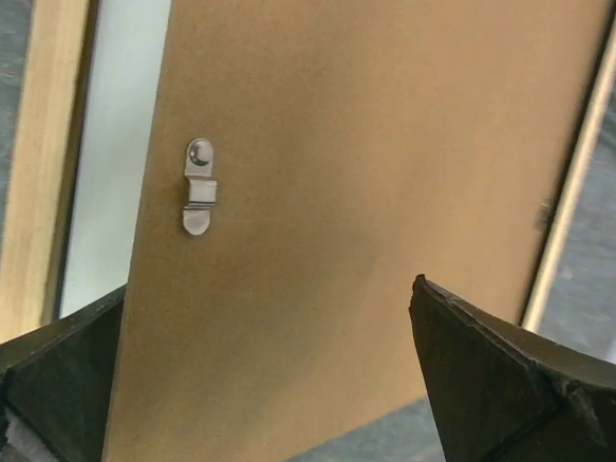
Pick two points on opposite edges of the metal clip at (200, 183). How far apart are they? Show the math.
Physical span ~ 2.7 cm
Edges: (198, 235), (202, 138)
Apparent span = sqrt((202 - 198)**2 + (235 - 138)**2) = 97 px
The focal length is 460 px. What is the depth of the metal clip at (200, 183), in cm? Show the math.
Depth = focal length * physical span / apparent span = 460 * 2.7 / 97 = 12.8 cm
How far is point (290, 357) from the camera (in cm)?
18.1
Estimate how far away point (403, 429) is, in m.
0.311
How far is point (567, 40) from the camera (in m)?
0.282
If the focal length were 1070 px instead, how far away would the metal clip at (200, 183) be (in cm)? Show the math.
Depth = focal length * physical span / apparent span = 1070 * 2.7 / 97 = 29.8 cm
